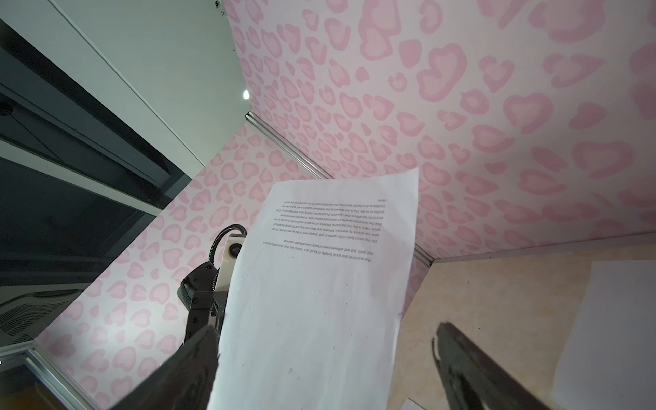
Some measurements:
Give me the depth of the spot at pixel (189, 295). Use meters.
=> 0.371
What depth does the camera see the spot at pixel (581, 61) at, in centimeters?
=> 26.0
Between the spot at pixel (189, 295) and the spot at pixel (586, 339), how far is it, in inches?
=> 22.7
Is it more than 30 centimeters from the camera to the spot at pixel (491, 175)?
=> Yes.
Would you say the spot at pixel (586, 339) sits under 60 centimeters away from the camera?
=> Yes.
